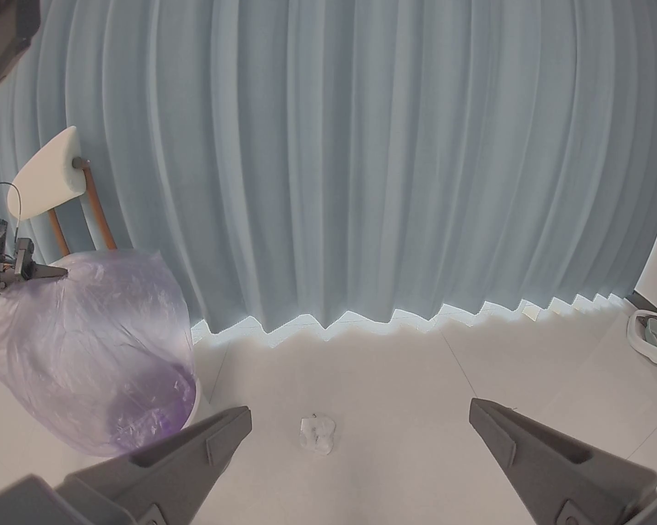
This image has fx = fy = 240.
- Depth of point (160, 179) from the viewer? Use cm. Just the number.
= 57.7
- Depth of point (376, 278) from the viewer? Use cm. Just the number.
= 77.7
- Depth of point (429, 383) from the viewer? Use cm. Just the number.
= 60.3
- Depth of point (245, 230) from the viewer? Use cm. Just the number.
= 65.5
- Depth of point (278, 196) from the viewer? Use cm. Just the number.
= 66.3
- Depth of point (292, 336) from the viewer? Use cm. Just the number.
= 83.8
